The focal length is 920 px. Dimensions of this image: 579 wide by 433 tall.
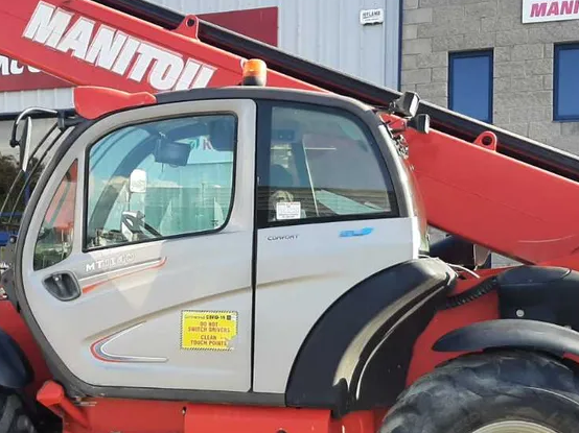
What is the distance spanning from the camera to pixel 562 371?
14.1 ft

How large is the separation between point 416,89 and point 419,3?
1.34 metres

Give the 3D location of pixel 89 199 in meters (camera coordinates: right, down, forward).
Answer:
(-1.09, -0.09, 4.93)

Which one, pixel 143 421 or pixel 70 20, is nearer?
pixel 143 421

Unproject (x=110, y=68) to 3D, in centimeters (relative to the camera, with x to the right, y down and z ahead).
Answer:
(-115, -95, 591)

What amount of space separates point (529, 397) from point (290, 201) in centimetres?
147

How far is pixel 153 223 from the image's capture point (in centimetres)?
479

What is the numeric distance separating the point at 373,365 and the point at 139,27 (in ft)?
8.81

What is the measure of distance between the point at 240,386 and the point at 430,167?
1.75m

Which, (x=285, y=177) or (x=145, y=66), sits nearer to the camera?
(x=285, y=177)

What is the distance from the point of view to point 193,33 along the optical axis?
5.96 metres

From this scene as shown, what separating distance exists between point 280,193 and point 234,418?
3.81 feet

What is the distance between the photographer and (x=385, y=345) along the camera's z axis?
4.74m

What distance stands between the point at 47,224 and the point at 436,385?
7.40 ft

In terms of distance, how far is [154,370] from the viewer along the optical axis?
4667 millimetres

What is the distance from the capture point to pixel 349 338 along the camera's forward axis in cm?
441

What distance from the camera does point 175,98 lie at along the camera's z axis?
492 centimetres

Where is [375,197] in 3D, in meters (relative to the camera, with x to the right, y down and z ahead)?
(0.42, -0.09, 4.62)

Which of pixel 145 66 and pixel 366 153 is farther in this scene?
pixel 145 66

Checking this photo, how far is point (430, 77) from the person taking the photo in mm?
15127

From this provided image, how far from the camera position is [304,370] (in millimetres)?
4472
